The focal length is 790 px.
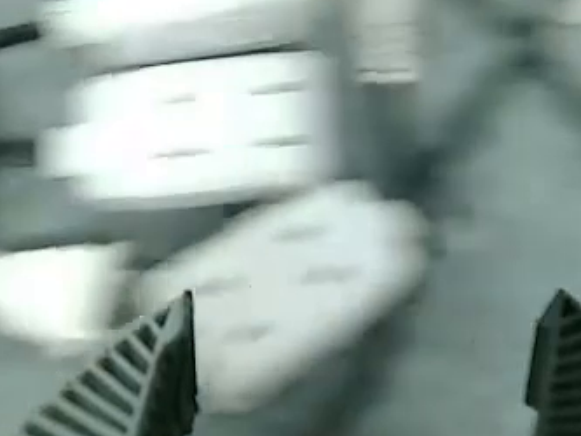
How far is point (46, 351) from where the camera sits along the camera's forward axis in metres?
0.15

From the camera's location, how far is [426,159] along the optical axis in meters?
0.17

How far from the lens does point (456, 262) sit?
16.8 cm

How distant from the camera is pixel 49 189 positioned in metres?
0.15

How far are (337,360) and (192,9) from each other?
0.07 m

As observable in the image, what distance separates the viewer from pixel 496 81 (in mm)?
170

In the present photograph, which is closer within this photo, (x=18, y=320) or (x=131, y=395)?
(x=131, y=395)

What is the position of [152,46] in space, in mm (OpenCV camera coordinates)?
(-26, -33, 148)

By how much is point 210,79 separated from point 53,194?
0.04m

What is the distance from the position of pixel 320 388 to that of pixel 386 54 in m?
0.07

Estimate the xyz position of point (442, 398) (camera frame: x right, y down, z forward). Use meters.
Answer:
(0.031, 0.037, 0.167)

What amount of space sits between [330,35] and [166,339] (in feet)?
0.27

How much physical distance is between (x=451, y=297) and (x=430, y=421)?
2.5 cm

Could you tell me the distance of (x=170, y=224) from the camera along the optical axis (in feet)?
0.52

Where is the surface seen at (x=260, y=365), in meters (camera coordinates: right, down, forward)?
(-0.006, 0.029, 0.157)

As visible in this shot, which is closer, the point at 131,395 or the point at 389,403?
the point at 131,395

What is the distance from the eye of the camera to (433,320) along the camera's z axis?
6.58 inches

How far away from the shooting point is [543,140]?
171 millimetres

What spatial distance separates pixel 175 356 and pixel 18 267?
0.06 m

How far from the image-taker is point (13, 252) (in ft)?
0.50

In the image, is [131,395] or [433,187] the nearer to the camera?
[131,395]
